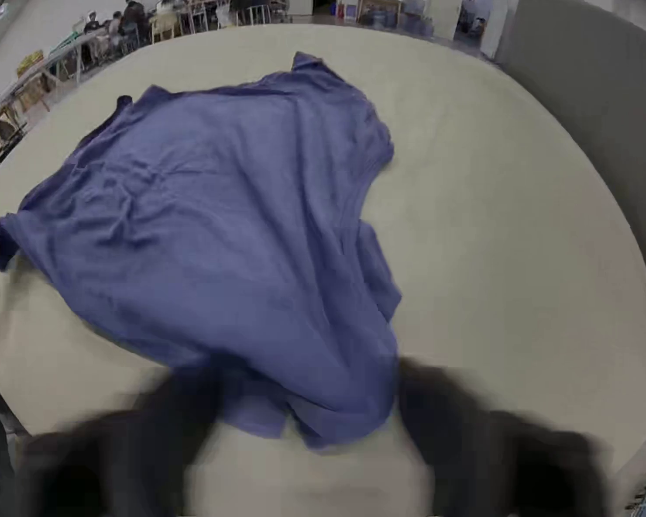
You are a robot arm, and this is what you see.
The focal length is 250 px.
Depth reading at the point at (443, 111)?
About 33.6 cm.
How far off is the point at (180, 64) from whoever took this picture?
About 46.4 cm.
How big is the depth gap between the point at (157, 80) and the point at (443, 118)?
About 8.0 cm.
